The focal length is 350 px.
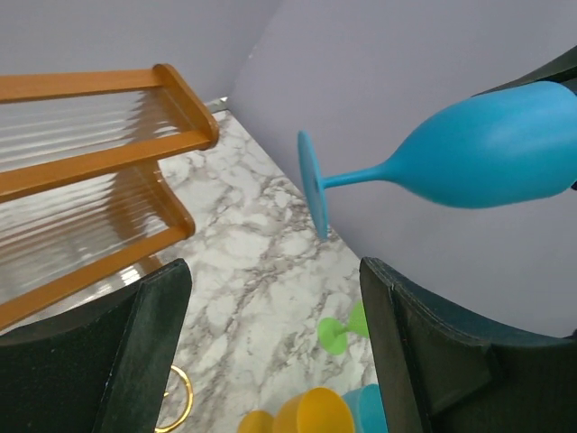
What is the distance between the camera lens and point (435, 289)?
850 millimetres

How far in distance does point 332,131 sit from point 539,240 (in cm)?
48.6

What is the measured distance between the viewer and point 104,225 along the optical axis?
1.836ft

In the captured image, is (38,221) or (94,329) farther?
(38,221)

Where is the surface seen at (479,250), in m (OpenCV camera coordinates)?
(0.405, 0.063, 0.759)

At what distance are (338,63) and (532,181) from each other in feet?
2.057

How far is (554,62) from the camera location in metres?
0.262

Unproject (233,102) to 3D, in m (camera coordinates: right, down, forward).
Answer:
(-0.158, -0.318, 0.945)

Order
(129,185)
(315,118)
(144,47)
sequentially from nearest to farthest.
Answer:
1. (129,185)
2. (144,47)
3. (315,118)

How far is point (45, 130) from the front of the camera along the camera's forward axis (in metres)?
0.284

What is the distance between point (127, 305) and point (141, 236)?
460mm

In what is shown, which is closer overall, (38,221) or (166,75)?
(166,75)

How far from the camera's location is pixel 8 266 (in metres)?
0.461

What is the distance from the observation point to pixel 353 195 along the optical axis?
2.819 ft

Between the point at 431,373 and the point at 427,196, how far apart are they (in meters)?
0.176

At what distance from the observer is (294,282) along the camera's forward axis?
2.379 feet

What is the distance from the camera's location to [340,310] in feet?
2.485

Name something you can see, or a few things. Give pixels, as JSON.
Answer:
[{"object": "glass", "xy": [469, 149]}]
